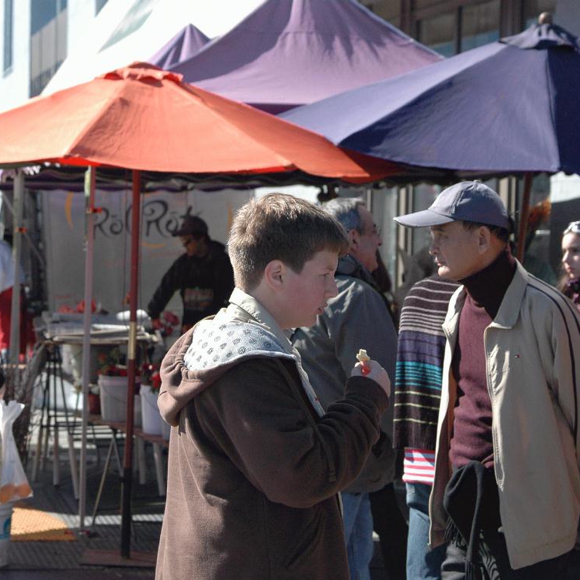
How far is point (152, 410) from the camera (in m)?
7.11
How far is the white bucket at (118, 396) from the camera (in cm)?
748.8
